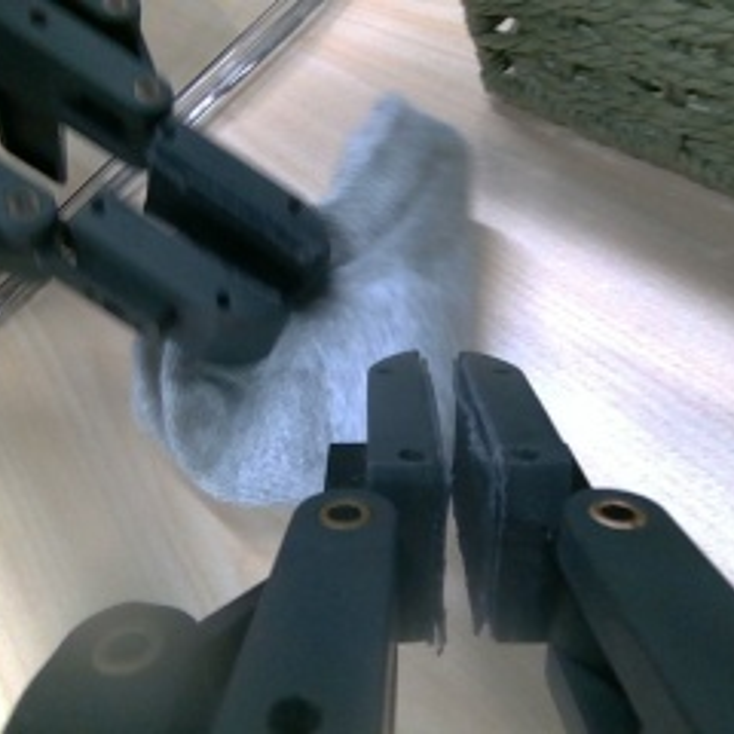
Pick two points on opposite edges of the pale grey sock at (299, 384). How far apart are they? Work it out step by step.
Actual size ≈ 8.7 cm
Opposite edges: (198, 486), (466, 218)
Apparent size = √((466 - 198)² + (486 - 218)²) = 379 px
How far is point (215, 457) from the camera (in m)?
0.137
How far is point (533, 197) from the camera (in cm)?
16.4
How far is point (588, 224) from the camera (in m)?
0.155
